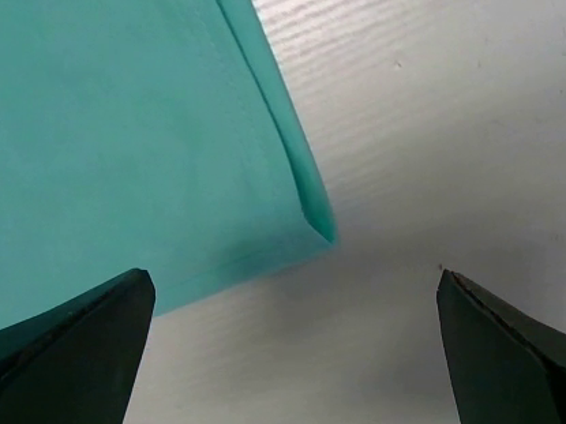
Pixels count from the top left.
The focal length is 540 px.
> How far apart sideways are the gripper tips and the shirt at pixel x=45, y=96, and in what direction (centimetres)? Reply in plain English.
Roughly 9.4 centimetres to the left for the shirt at pixel x=45, y=96.
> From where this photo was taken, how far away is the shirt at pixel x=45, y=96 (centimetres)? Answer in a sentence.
I'd estimate 19.4 centimetres.
